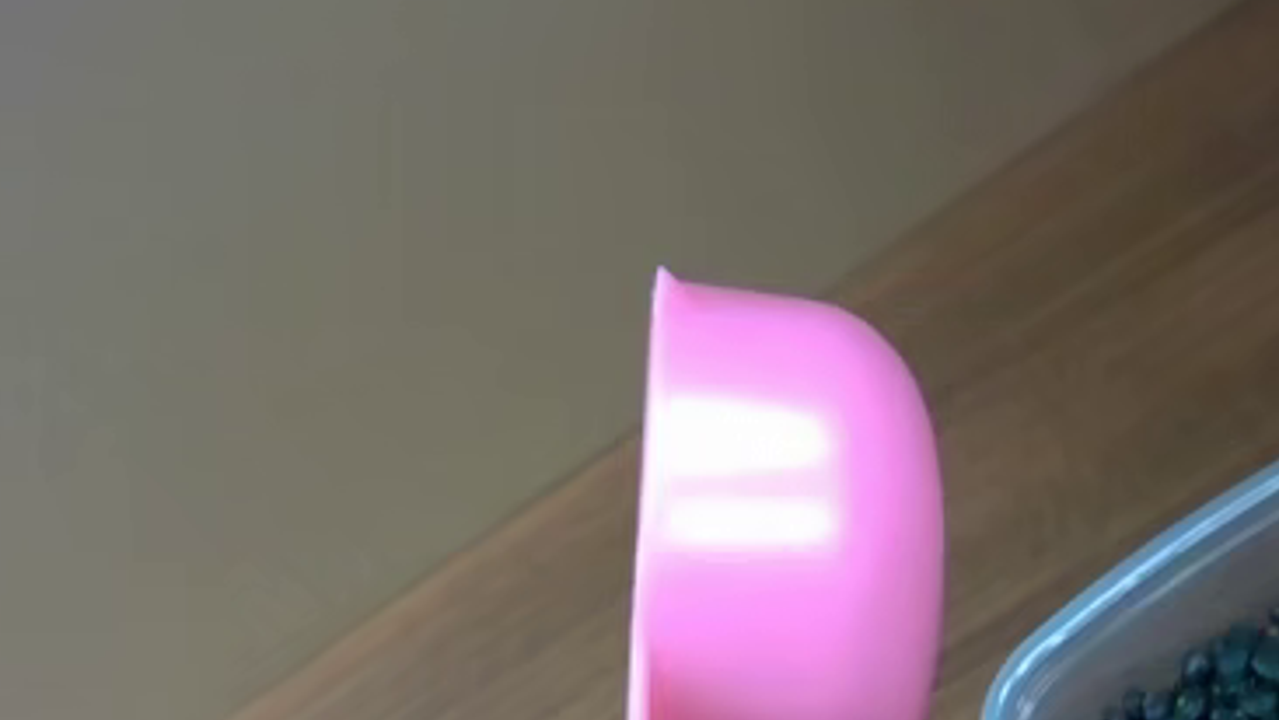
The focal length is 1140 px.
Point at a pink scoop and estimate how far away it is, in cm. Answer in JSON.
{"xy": [791, 480], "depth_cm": 10.1}
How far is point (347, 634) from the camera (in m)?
0.59
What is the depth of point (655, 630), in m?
0.10
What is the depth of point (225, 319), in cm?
48.2
